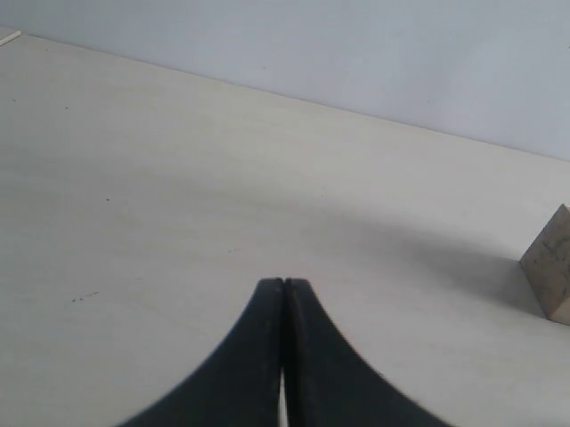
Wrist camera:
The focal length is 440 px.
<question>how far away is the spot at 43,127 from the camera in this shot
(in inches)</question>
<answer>around 18.7 inches</answer>
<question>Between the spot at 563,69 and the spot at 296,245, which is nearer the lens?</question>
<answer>the spot at 296,245</answer>
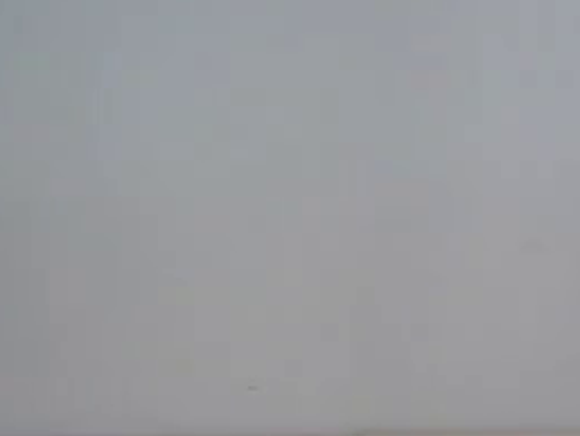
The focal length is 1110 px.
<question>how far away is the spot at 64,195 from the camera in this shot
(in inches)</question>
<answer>around 27.0 inches</answer>
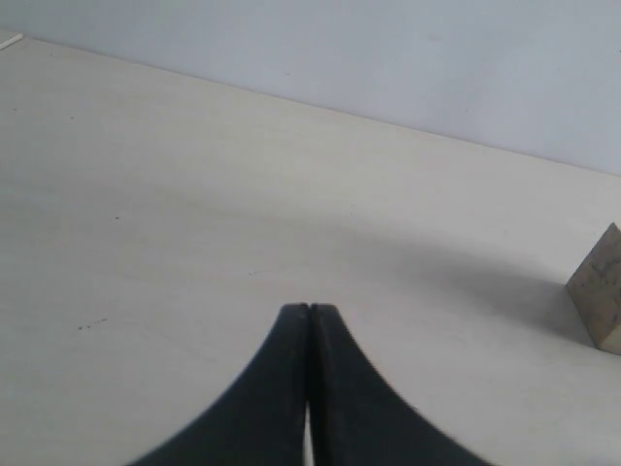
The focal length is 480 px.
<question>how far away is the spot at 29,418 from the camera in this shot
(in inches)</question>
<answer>around 10.3 inches</answer>
